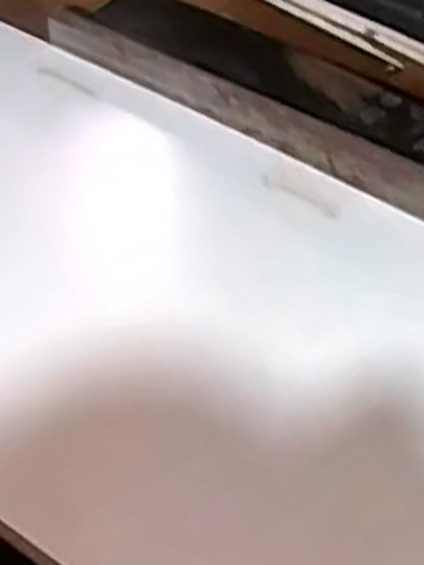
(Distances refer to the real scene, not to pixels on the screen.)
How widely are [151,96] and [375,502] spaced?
1.135 ft

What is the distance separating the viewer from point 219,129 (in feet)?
2.165

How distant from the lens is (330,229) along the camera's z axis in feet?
2.001

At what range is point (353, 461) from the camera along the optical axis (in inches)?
20.65

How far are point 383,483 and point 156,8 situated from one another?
396 mm

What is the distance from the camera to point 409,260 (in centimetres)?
58.9

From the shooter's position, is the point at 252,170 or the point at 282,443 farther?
the point at 252,170

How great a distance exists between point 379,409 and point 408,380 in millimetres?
27

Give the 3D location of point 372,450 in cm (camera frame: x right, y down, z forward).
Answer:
(9.5, 10.0, 52.7)

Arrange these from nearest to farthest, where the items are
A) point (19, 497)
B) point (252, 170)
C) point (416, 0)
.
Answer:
point (19, 497), point (416, 0), point (252, 170)

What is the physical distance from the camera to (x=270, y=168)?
0.637 m

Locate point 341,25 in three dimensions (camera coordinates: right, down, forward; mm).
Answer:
(86, -171, 585)

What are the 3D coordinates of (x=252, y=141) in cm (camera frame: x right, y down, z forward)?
(3.0, -10.4, 65.0)

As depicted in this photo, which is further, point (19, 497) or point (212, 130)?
point (212, 130)

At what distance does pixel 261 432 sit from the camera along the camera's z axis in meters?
0.540

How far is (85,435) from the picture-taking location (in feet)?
1.758

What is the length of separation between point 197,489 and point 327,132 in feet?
0.869

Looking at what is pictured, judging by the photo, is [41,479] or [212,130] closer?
[41,479]

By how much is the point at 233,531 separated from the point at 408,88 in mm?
306

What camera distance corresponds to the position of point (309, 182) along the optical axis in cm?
62.9

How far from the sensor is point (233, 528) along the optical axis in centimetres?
50.8

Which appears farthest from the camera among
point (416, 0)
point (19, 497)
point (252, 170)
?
point (252, 170)

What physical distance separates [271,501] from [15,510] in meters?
0.146
